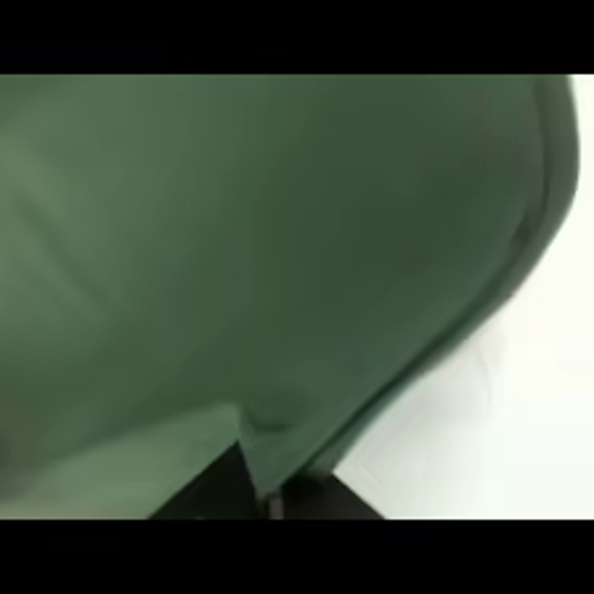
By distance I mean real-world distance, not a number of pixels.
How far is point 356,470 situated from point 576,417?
0.10m

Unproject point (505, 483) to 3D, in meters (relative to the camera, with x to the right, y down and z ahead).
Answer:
(0.105, 0.065, 0.259)

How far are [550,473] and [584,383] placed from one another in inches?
1.66

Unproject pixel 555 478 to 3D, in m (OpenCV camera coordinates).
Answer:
(0.120, 0.060, 0.246)

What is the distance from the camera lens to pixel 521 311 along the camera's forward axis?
0.24m

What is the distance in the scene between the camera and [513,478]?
256 millimetres

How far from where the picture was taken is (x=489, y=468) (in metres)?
0.26

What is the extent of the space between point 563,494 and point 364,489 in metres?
0.09

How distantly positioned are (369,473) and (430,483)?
30mm

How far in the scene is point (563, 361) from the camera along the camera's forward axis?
23.1 cm

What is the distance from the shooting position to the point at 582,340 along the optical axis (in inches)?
8.84

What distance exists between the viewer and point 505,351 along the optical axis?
0.24m

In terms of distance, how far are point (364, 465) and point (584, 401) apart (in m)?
0.10

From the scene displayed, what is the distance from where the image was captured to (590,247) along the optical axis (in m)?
0.21

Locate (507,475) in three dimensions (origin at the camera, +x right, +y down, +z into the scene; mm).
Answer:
(106, 62, 257)

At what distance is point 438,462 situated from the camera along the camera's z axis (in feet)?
0.90

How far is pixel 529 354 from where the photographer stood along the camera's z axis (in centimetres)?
23.8
